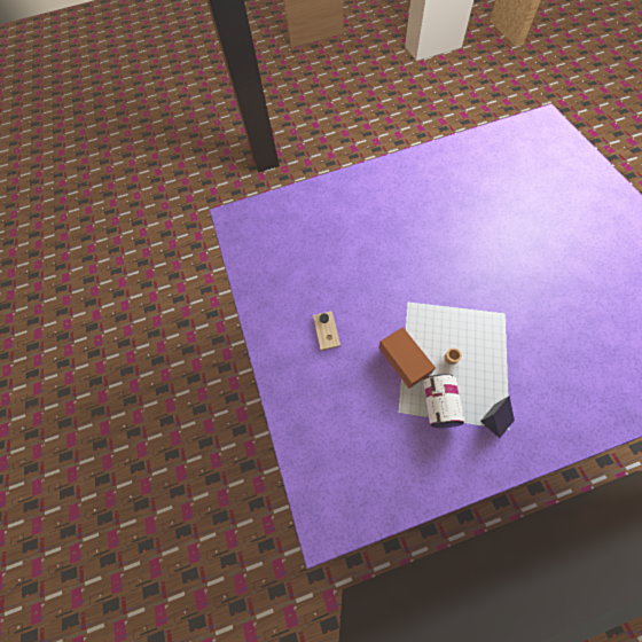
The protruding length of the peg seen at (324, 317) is 0.9 centimetres.
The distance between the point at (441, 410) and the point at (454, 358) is 17.1 centimetres.
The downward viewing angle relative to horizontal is 65°.
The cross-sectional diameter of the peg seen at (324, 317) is 2.7 centimetres.
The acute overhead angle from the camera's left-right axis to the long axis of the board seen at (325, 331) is 78°.
